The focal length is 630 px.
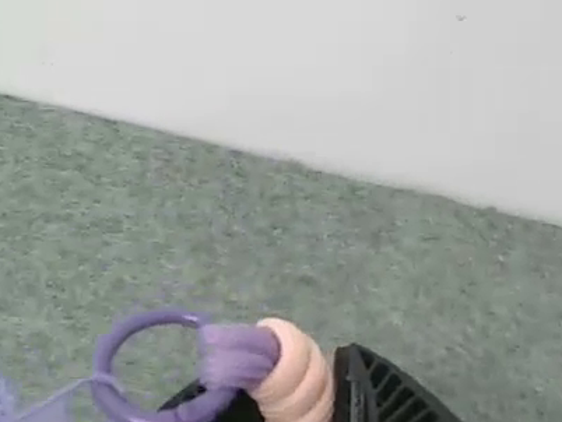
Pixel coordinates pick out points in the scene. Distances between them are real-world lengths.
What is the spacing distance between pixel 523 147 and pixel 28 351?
0.316 m

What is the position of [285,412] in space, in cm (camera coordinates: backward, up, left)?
(-11.3, -3.7, -0.1)

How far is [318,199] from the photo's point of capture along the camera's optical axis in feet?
1.331

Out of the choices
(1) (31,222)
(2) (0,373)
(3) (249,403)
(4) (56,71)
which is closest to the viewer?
(3) (249,403)

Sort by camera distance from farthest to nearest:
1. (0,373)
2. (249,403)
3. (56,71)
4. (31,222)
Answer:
(56,71) → (31,222) → (0,373) → (249,403)

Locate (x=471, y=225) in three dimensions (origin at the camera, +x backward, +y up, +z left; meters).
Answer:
(-0.411, -0.009, -0.127)

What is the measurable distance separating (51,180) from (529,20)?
0.285 meters

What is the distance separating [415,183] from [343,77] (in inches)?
3.59

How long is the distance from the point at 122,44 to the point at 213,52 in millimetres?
53

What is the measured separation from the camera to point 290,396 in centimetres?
11.3

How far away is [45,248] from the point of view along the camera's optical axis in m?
0.354

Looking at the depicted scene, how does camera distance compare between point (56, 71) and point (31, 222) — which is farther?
point (56, 71)

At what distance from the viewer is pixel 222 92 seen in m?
0.412

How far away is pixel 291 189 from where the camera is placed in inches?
16.05

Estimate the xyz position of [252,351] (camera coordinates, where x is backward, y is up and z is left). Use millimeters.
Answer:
(-109, -24, 5)

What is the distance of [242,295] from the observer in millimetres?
352

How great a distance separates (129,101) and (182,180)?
2.67 inches

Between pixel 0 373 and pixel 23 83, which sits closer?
pixel 0 373

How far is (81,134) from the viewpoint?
1.344 feet

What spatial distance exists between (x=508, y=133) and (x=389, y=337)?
160mm

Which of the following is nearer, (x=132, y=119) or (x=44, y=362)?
(x=44, y=362)

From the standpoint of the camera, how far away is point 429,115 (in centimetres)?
40.2

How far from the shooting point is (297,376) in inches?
4.43
